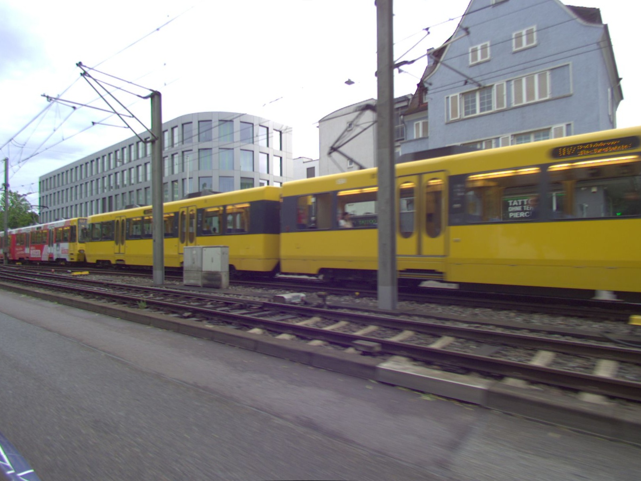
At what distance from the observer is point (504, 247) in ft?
28.7

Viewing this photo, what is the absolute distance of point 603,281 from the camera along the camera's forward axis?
25.0ft

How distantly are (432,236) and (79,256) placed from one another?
998 inches

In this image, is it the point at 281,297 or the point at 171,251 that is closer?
the point at 281,297

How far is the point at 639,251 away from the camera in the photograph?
7237 mm

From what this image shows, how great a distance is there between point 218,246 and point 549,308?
37.6 feet

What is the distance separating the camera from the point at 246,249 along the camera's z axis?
14604mm

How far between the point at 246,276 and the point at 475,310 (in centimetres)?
909

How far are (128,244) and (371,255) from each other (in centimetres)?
1580

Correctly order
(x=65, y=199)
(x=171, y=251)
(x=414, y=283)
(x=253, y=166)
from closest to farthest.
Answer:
(x=414, y=283), (x=171, y=251), (x=253, y=166), (x=65, y=199)

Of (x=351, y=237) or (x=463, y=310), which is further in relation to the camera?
(x=351, y=237)

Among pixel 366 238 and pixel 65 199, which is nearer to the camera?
pixel 366 238

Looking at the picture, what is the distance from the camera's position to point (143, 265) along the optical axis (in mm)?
20105

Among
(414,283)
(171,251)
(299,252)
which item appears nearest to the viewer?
(414,283)

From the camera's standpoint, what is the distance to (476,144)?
9691mm

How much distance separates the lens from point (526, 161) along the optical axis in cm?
852

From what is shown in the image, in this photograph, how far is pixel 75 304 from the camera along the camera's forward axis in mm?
9779

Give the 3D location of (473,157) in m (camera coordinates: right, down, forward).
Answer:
(3.49, -1.84, 9.23)

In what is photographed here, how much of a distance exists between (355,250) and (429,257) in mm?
2233

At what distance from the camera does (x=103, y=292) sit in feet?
43.6

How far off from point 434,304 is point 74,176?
83.2m

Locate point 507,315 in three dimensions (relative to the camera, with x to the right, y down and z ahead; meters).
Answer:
(3.85, 1.49, 8.34)

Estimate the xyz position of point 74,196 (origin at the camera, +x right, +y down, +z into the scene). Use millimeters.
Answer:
(-47118, -8137, 75200)
